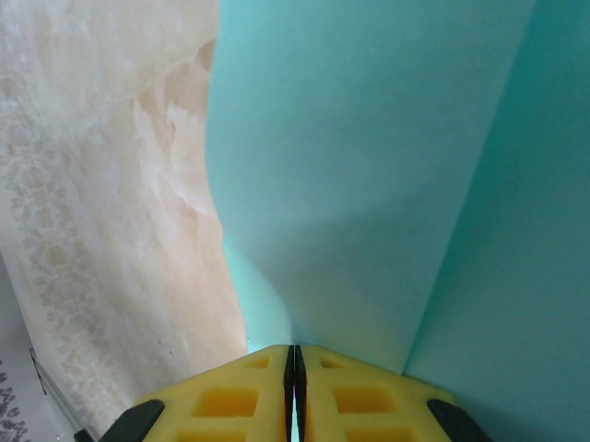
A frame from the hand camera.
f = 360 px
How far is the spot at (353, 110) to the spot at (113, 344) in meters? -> Just about 0.21 metres.
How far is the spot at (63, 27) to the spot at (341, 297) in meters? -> Just about 0.15 metres.
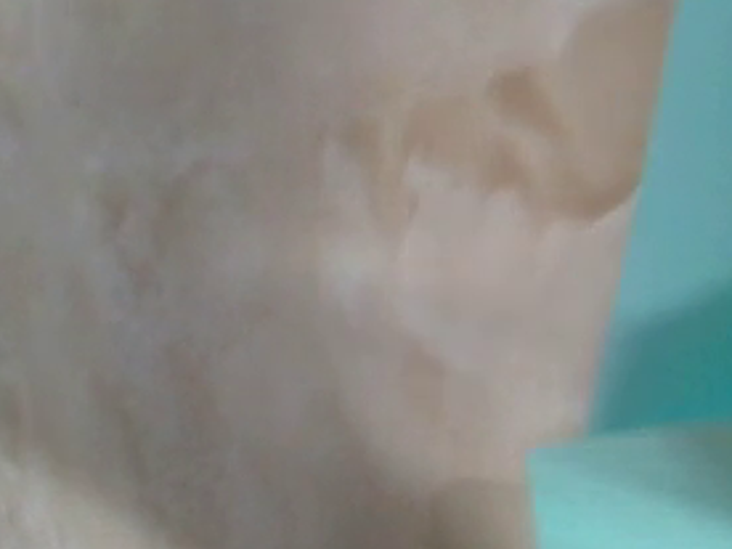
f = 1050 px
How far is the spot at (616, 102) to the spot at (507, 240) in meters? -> Just about 0.03 metres.
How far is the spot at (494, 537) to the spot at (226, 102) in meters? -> Just about 0.09 metres.
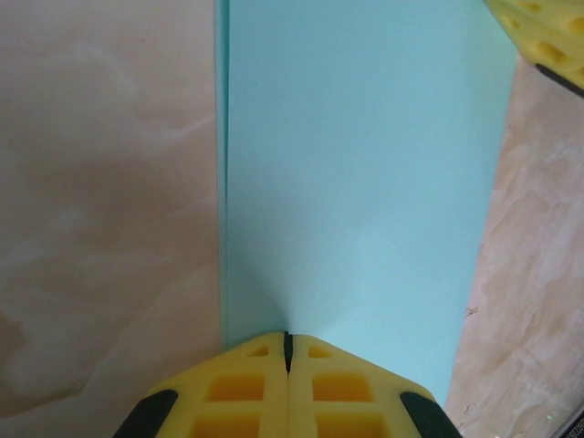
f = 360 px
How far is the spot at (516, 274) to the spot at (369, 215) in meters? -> Just about 0.11 metres.
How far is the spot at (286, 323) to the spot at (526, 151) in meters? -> Just about 0.11 metres.
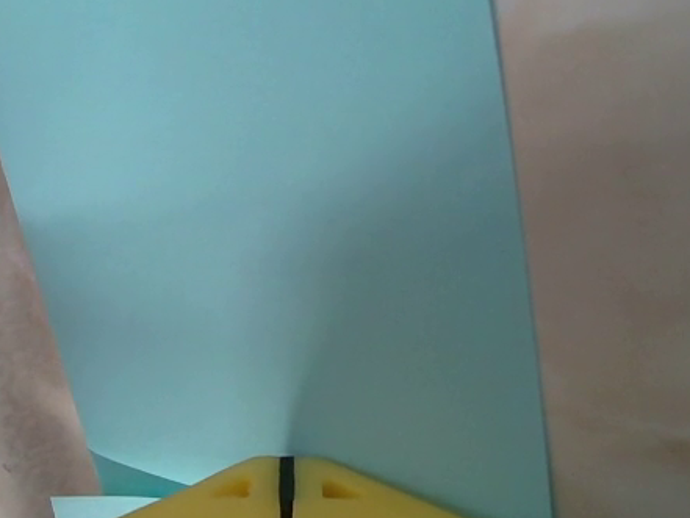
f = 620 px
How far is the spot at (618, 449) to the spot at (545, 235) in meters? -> Just about 0.02 metres.
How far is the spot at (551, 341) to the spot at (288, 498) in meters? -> Just about 0.04 metres.
